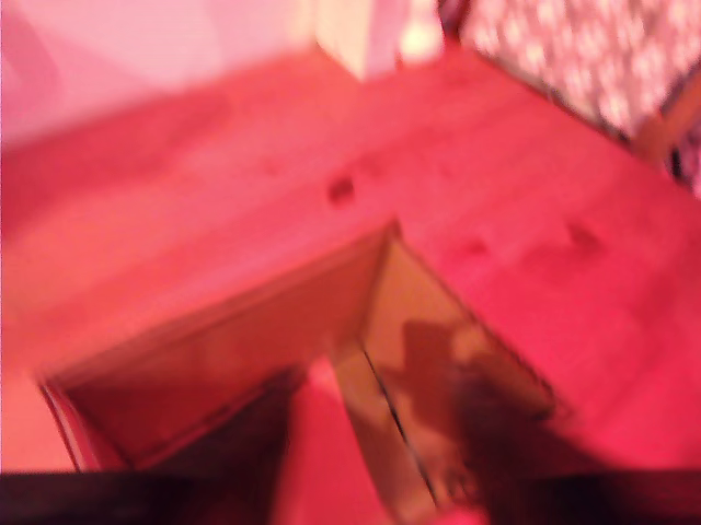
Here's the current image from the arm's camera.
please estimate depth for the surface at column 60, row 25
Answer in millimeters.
415

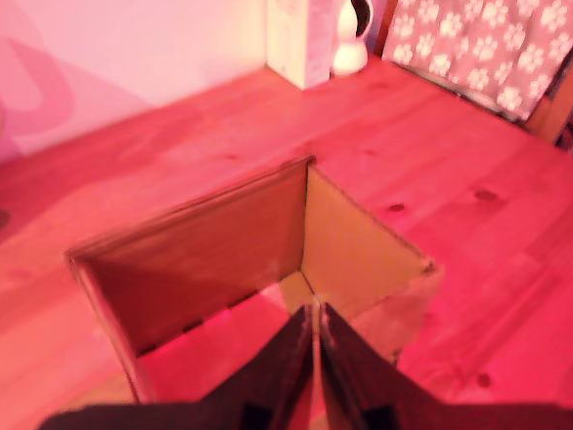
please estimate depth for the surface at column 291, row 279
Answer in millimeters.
377

